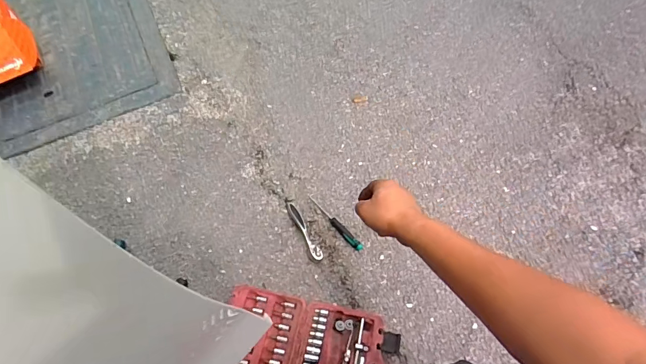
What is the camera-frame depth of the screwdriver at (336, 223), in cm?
84.6
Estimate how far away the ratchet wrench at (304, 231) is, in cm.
83.9
